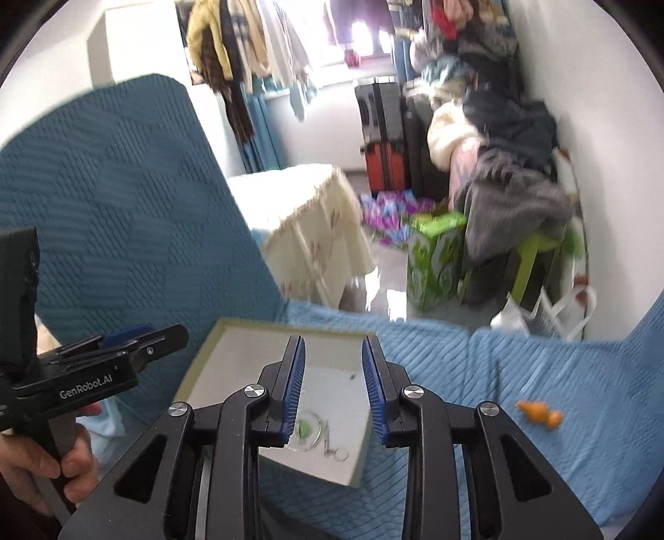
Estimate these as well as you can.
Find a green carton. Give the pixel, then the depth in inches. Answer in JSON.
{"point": [435, 262], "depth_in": 31.2}
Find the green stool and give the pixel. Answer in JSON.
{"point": [535, 249]}
